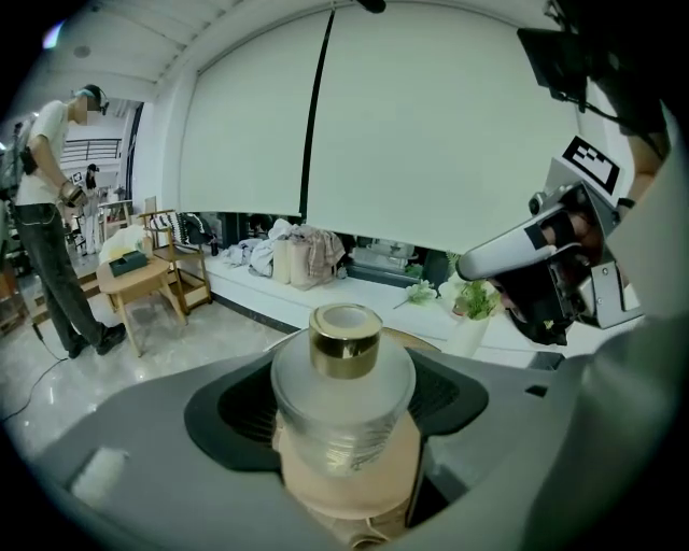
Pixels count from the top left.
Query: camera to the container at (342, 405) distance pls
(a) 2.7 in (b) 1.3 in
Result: (a) 2.7 in
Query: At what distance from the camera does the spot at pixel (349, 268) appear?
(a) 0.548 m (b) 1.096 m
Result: (b) 1.096 m
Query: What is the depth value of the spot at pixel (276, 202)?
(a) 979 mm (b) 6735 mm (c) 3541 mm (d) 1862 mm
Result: (a) 979 mm
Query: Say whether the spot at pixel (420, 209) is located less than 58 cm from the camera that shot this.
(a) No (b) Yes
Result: (a) No
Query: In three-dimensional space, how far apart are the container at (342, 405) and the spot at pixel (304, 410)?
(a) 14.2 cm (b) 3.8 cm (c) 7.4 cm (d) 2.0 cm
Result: (d) 2.0 cm
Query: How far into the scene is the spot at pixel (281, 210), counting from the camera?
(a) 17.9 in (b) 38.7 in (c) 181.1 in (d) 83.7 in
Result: (b) 38.7 in
